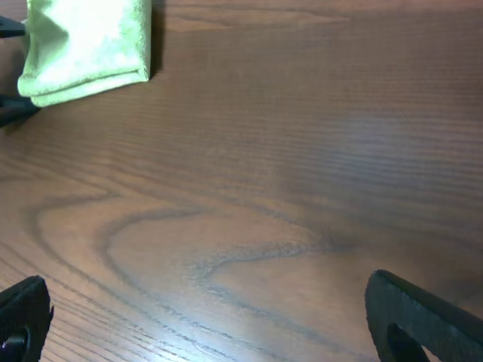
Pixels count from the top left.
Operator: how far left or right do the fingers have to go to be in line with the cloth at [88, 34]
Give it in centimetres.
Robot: 11.3 centimetres to the left.
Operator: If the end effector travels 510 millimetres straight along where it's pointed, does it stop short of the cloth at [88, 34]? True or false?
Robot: False.
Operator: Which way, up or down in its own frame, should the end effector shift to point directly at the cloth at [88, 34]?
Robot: Up.
